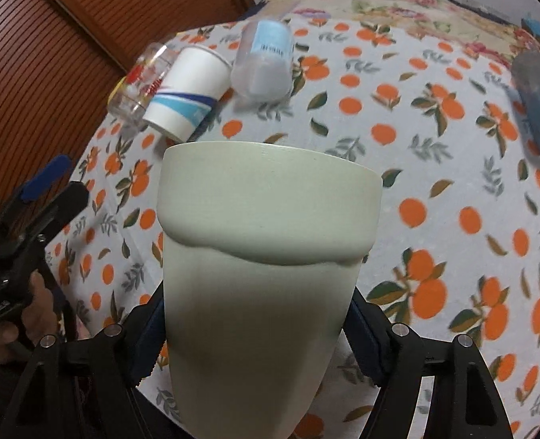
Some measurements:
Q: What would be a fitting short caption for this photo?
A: Gripper above a patterned tabletop
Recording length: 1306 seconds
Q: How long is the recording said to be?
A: 1306 seconds
Q: What distance separates the surface at (295, 128) from the camera?
A: Approx. 198 mm
Q: closer to camera: the point at (262, 290) or the orange-print cloth at (441, 210)?
A: The point at (262, 290)
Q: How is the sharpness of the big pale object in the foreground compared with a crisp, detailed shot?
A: It looks smooth and soft, with little fine detail visible.
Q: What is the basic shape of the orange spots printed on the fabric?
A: Round
